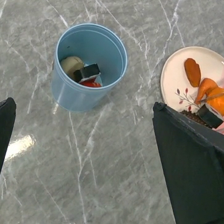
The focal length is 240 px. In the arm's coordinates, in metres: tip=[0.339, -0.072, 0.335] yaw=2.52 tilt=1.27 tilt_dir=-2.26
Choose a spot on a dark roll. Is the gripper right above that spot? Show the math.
Dark roll: pixel (210, 115)
Where the gripper would land: (56, 151)
Offset right in the picture ≈ 0.293 m
Offset up in the picture ≈ 0.071 m
Picture right, in the arm's axes = (cos(yaw), sin(yaw)) = (cos(2.52), sin(2.52)) = (-0.813, 0.582)
Picture up, in the arm's axes = (-sin(yaw), cos(yaw)) = (-0.582, -0.813)
Move = offset right × picture right + offset up × picture up = 0.293 × (-0.813, 0.582) + 0.071 × (-0.582, -0.813) = (-0.280, 0.113) m
Goal = tip + move = (0.339, -0.072) + (-0.280, 0.113) = (0.059, 0.041) m
Length of the move = √((-0.280)² + 0.113²) = 0.302 m
Lined up (within 0.02 m)? 0.302 ≥ 0.02, so no
